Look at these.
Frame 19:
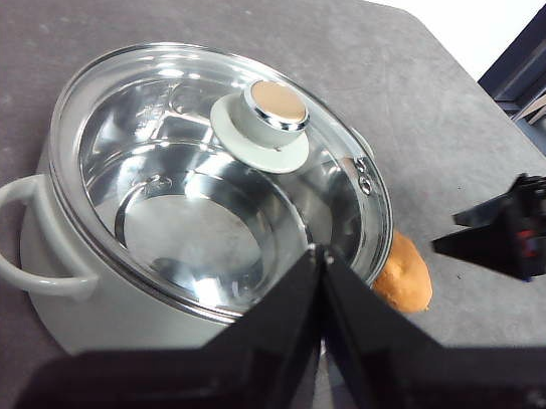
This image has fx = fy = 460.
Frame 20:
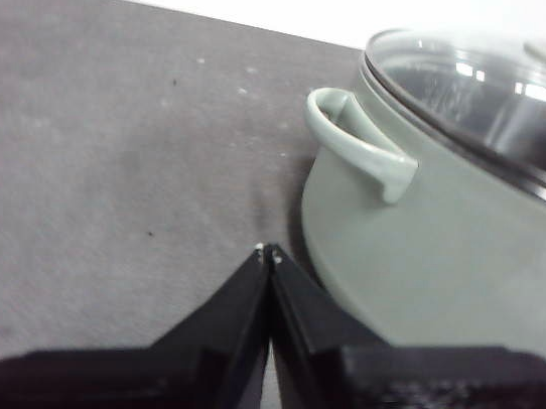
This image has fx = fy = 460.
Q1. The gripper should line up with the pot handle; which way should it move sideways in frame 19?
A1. Left.

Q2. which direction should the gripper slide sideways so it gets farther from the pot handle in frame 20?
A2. Left.

